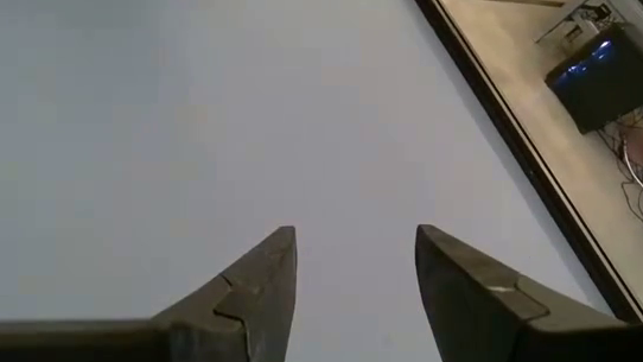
Out of the spot at pixel column 520, row 245 and the spot at pixel column 152, row 162, the one further from the camera is the spot at pixel column 520, row 245.
The spot at pixel column 524, row 146 is more remote from the camera than the spot at pixel column 360, row 336 by 16.4 cm.
Measured from the camera, the spot at pixel column 624, row 165 is 250.4 cm away.
The z-distance from the camera to the spot at pixel column 426, row 138 is 36.0 cm.
